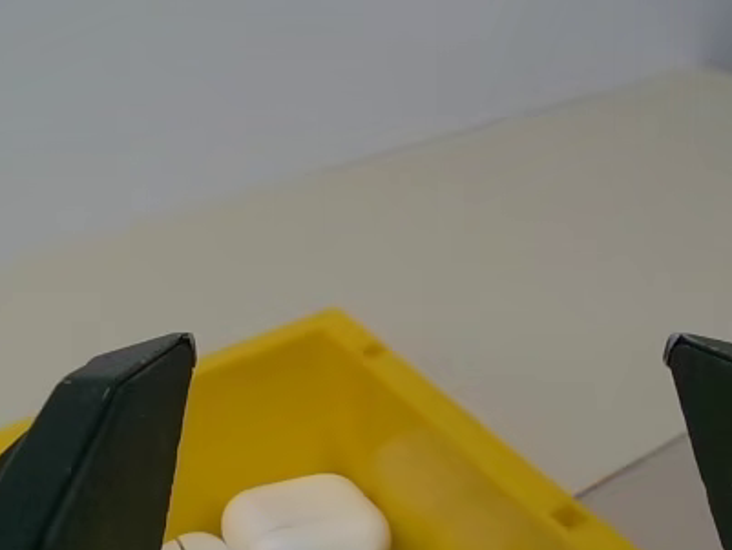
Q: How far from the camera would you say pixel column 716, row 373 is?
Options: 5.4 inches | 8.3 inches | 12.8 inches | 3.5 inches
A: 3.5 inches
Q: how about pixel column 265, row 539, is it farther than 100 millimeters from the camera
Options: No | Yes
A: Yes
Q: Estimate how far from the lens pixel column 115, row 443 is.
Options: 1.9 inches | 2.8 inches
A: 2.8 inches
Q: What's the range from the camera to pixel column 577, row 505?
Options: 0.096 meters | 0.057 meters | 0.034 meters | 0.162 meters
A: 0.162 meters
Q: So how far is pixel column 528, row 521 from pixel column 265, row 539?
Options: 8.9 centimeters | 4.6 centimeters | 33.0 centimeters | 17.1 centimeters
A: 8.9 centimeters
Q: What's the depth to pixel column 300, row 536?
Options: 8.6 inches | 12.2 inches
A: 8.6 inches
